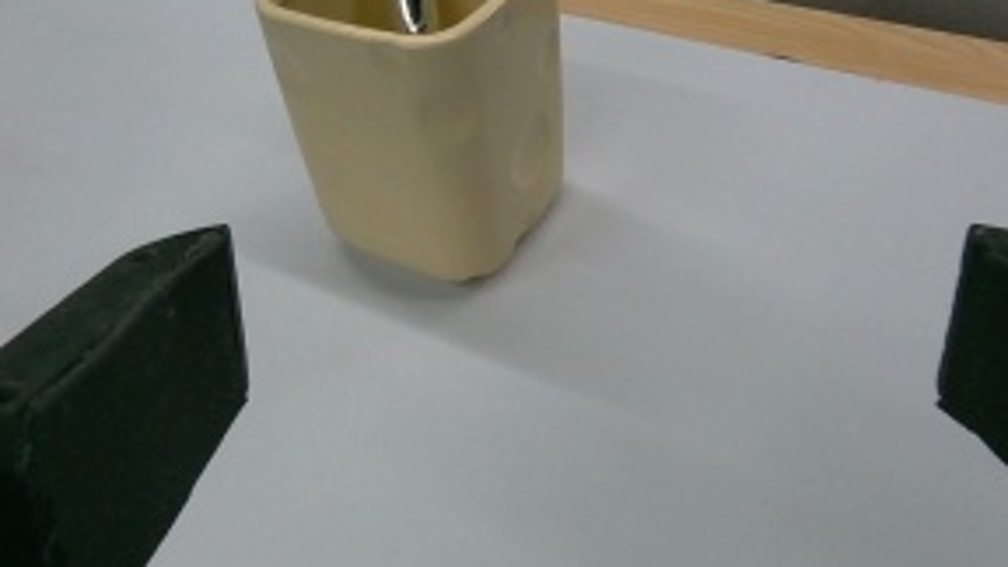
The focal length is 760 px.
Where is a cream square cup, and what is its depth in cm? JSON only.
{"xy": [425, 110], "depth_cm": 22.9}
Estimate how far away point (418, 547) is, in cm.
21.9
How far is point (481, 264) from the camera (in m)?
0.279
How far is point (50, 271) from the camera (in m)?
0.315
